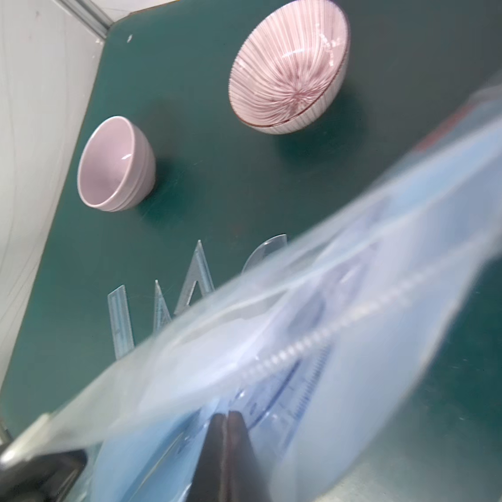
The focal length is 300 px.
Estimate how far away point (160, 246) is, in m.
0.395
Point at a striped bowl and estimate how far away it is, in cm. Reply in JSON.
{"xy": [288, 71], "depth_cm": 30.6}
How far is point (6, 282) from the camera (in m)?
0.549
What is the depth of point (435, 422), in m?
0.210
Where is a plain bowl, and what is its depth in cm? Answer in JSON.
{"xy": [104, 175], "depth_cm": 42.7}
